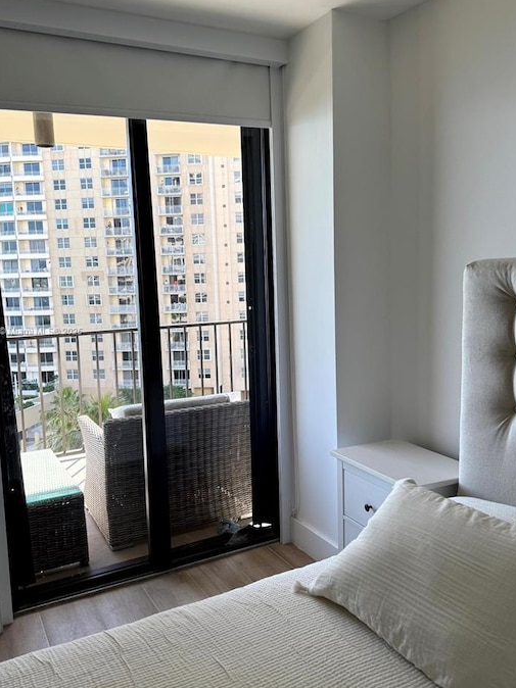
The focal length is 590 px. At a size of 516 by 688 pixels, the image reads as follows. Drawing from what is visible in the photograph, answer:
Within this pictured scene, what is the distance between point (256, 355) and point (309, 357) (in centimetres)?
31

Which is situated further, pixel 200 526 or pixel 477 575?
pixel 200 526

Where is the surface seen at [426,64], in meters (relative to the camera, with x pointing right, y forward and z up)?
(0.69, 2.37, 1.15)

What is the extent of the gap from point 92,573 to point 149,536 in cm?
30

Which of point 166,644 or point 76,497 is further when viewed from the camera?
point 76,497

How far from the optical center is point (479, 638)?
125 cm

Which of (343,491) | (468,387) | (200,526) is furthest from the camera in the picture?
(200,526)

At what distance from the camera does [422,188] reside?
246cm

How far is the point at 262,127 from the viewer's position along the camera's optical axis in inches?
111

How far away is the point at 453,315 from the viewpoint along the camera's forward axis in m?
2.38

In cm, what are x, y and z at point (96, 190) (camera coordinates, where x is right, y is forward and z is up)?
(-71, 258, 67)

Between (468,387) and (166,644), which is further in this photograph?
(468,387)

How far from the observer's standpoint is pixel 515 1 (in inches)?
77.9

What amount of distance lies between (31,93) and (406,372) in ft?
6.40

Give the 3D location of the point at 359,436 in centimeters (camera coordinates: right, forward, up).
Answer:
(46, 268, -42)

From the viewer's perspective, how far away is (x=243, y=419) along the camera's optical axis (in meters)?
3.05

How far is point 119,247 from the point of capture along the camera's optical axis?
2.64 meters

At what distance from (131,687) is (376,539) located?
684 millimetres

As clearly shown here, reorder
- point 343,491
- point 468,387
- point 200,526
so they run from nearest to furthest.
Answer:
point 468,387
point 343,491
point 200,526

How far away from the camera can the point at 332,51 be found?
2.43 meters

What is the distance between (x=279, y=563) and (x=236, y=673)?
1615mm

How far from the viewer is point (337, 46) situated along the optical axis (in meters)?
2.44

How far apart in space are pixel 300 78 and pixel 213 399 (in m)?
1.59
